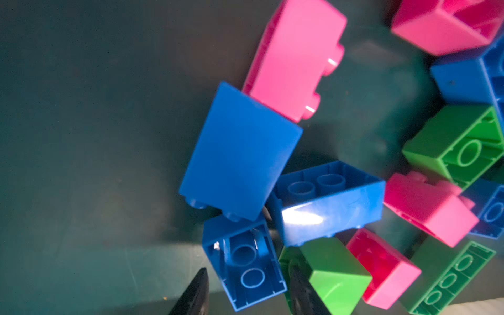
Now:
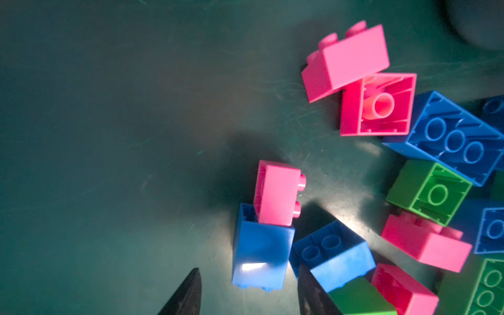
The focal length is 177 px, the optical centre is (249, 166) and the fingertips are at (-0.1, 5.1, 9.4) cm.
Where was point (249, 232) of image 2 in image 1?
[228, 109]
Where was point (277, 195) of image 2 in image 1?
[293, 58]
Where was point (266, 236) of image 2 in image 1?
[255, 128]
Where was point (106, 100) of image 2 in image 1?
out of view
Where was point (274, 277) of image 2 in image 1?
[250, 199]
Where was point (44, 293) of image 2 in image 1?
out of view
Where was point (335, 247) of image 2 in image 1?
[336, 185]
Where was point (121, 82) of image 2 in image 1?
out of view
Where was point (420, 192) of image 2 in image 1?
[457, 141]
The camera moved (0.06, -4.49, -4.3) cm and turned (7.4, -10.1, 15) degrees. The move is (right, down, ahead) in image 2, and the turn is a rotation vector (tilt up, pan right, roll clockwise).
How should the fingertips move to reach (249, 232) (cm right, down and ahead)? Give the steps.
In image 1: (228, 109)
Lens distortion: small
Without the rotation = (228, 109) rotated by (-7.4, 10.1, -15) degrees = (249, 137)
Disparity in y = 137 - 232 = -95 px
Pixels from centre = 137 - 166 = -29 px
Depth = (focal length * move down - pixels from centre * move ahead) / disparity = (177 * (-4.49) - (-29) * (-4.3)) / (-95) = (-794.73 - 124.7) / (-95) = -919.43 / (-95) = 9.7 cm
Right of the camera: about 0.0 cm
Down from the camera: about 3.4 cm
From the fingertips = (right, down, depth) - fingertips = (0.0, 3.4, 9.7) - (-0.1, 5.1, 9.4) = (0.1, -1.7, 0.3) cm
Would the fingertips close on that exact spot? maybe
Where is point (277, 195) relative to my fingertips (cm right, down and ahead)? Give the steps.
In image 1: (293, 58)
Lens distortion: small
Without the rotation = (293, 58) rotated by (-7.4, 10.1, -15) degrees = (297, 72)
Disparity in y = 72 - 195 = -123 px
Pixels from centre = 72 - 166 = -94 px
Depth = (focal length * move down - pixels from centre * move ahead) / disparity = (177 * (-4.49) - (-94) * (-4.3)) / (-123) = (-794.73 - 404.2) / (-123) = -1198.93 / (-123) = 9.7 cm
Right of the camera = (x - centre x) * depth / focal length = (277 - 249) * 9.7 / 177 = 1.5 cm
Down from the camera = (y - centre y) * depth / focal length = (195 - 166) * 9.7 / 177 = 1.6 cm
From the fingertips = (right, down, depth) - fingertips = (1.5, 1.6, 9.7) - (-0.1, 5.1, 9.4) = (1.6, -3.5, 0.3) cm
Would the fingertips close on that exact spot? no
